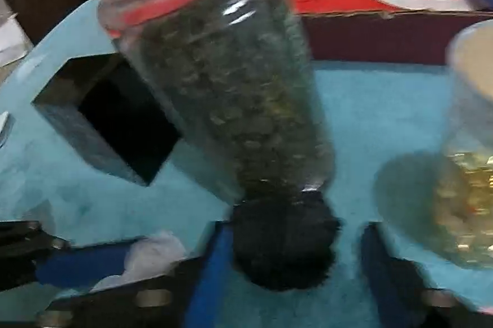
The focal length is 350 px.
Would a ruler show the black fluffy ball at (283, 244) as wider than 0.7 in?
yes
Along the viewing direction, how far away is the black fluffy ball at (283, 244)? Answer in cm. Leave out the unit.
10.9
